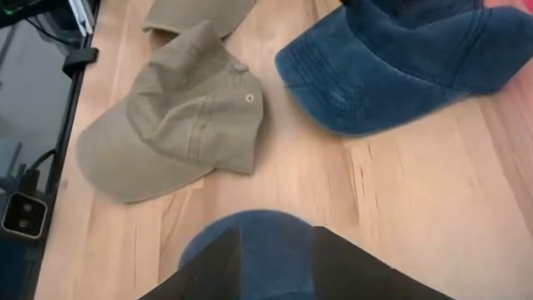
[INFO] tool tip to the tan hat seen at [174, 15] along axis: 35.5cm
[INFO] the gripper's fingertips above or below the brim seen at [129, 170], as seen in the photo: below
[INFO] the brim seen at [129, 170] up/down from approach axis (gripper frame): 4.8cm down
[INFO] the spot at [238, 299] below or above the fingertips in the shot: below
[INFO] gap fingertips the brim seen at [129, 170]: 26.0cm
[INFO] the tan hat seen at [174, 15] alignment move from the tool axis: 10.3cm left, 10.8cm up
